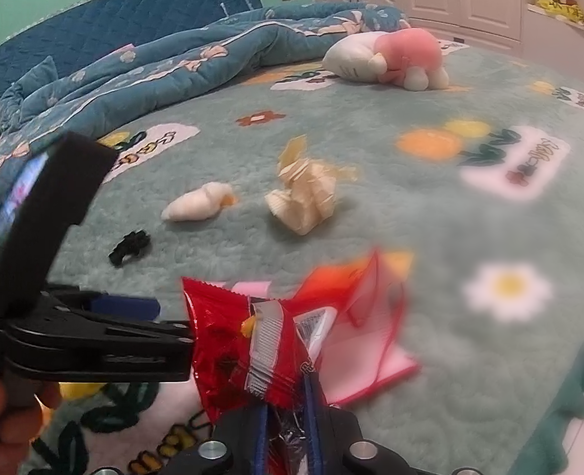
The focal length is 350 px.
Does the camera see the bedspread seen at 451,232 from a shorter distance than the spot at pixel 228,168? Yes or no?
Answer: yes
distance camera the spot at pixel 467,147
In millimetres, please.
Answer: 409 mm
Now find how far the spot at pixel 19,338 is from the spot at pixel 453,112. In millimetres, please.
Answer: 602 mm
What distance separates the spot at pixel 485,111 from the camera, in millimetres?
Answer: 501 mm
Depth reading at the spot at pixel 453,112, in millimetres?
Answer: 504 mm
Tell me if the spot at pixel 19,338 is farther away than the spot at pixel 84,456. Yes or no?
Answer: no
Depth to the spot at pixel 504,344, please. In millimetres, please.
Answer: 193 mm
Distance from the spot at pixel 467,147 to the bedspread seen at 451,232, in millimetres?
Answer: 192 mm
